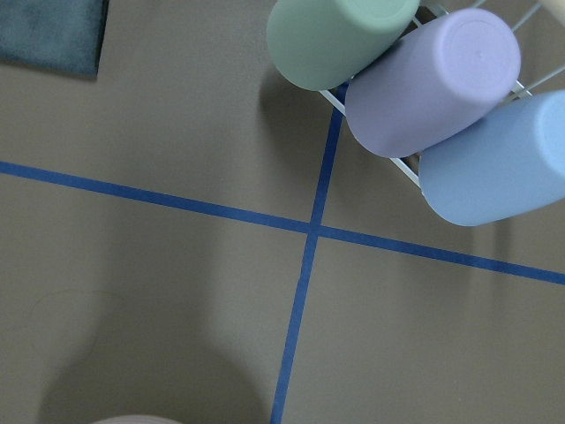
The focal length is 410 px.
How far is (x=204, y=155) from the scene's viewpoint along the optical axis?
0.363 m

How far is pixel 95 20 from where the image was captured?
0.345m

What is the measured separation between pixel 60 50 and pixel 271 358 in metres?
0.323

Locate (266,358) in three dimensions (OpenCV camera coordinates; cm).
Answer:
(-1.6, 13.2, 36.6)

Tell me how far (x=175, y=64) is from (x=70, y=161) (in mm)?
125

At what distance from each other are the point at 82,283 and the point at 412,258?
0.968ft

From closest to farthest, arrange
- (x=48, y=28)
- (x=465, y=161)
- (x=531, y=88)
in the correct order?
(x=465, y=161), (x=48, y=28), (x=531, y=88)

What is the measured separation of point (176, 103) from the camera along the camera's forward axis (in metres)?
0.362

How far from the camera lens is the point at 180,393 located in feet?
1.184

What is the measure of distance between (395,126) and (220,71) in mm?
177

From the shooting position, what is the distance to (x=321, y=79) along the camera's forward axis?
29.1cm

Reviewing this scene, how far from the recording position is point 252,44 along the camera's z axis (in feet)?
1.202

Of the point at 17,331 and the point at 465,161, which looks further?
the point at 17,331

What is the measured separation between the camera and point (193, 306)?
0.362 metres

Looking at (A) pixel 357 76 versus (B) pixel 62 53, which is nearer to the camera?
(A) pixel 357 76

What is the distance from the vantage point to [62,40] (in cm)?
34.6

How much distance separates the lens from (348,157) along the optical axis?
14.60 inches

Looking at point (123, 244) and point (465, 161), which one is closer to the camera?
point (465, 161)

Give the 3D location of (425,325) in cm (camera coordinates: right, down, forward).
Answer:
(13.0, 10.5, 37.4)

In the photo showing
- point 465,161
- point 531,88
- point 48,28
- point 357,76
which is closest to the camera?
point 465,161

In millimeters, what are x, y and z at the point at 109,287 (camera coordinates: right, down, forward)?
(-152, 67, 358)

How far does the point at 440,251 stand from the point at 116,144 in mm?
307

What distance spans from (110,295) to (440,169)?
290 millimetres
